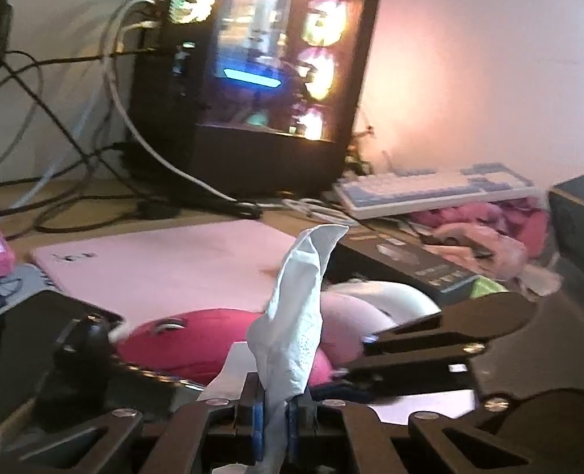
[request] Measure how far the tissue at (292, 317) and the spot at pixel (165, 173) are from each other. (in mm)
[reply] 470 mm
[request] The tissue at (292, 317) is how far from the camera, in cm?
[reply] 13.7 cm
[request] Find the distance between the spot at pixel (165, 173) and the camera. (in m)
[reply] 0.559 m
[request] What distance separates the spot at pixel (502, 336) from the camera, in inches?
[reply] 6.2 in
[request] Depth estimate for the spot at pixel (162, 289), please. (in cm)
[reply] 30.7 cm
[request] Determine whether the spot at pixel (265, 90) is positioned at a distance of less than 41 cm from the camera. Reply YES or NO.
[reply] NO
